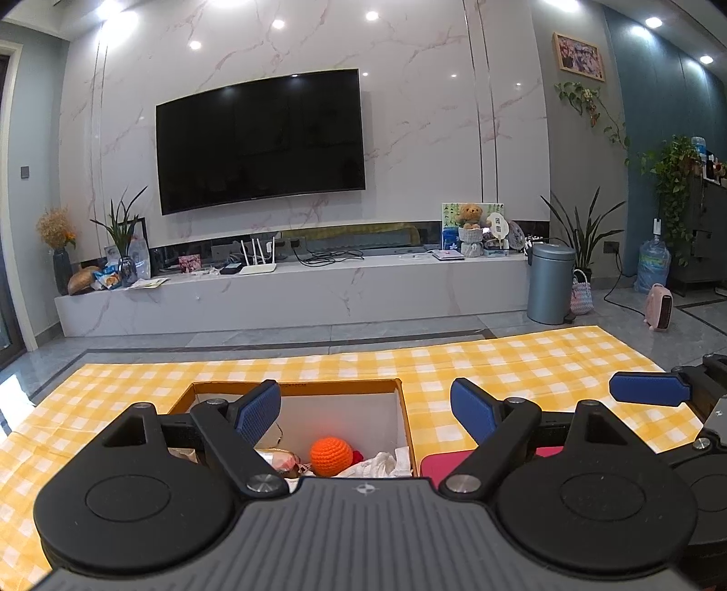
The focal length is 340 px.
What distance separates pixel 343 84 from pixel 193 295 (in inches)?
54.67

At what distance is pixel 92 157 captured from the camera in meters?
1.60

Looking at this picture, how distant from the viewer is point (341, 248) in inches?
75.57

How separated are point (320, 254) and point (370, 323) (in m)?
0.50

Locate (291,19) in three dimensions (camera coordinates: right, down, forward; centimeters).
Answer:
(-43.2, -166.2, 143.4)

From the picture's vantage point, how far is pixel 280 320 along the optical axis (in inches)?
69.32

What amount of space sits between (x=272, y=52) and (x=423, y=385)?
77.14 inches

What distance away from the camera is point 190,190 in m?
1.66

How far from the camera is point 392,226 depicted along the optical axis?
189.2 cm

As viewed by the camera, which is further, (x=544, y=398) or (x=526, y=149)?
(x=526, y=149)

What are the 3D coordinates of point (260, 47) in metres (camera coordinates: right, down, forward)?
(-0.604, -1.485, 1.487)

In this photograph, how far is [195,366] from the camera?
1.898 feet

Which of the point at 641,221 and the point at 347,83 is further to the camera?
the point at 641,221

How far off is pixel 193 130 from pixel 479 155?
163.6 centimetres

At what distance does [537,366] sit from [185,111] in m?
2.02

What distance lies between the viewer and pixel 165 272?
1.89 m

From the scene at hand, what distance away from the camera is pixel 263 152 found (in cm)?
161.7

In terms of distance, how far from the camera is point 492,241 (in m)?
1.80

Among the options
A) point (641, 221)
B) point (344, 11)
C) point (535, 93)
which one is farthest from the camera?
point (641, 221)

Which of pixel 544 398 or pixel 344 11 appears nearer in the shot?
pixel 544 398

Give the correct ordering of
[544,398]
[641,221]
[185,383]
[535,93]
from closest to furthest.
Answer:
1. [544,398]
2. [185,383]
3. [535,93]
4. [641,221]

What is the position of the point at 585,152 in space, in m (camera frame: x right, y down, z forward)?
(1.465, -1.000, 1.740)

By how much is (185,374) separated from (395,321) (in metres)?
1.33
